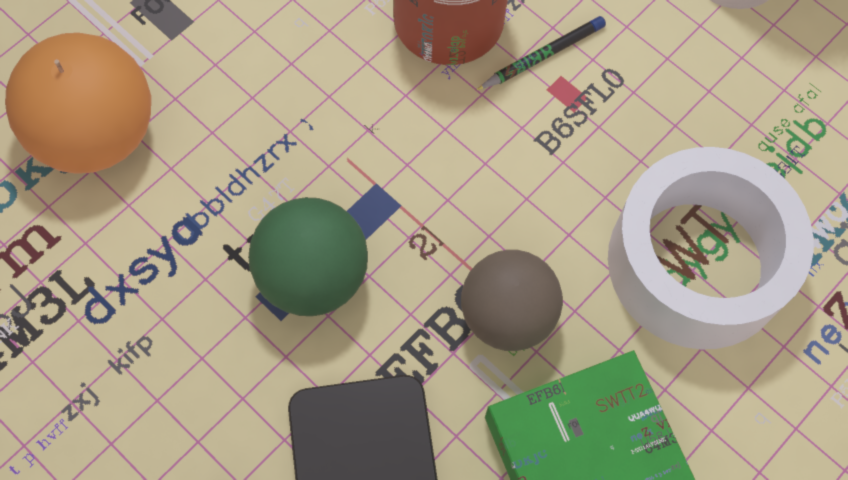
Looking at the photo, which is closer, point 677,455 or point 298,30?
point 677,455

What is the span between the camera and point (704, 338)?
64.0 centimetres

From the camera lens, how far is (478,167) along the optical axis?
699mm

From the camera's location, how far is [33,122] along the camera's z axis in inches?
24.94

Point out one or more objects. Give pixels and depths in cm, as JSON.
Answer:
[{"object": "pen", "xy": [545, 52], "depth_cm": 72.1}, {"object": "ball", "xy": [308, 256], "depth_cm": 60.7}]

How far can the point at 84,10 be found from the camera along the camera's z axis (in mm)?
734

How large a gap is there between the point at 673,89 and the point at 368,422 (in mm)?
286

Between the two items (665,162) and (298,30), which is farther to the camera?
(298,30)

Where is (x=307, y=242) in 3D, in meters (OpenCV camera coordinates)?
(-0.062, 0.001, 0.608)

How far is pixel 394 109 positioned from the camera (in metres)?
0.713

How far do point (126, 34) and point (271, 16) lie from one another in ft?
0.304

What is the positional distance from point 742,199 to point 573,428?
0.565ft

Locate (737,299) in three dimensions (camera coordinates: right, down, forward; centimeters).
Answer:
(17.0, 3.2, 62.0)

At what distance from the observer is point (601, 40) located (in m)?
0.733

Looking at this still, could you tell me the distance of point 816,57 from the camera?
732mm

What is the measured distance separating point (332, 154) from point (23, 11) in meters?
0.224

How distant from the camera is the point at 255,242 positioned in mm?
623
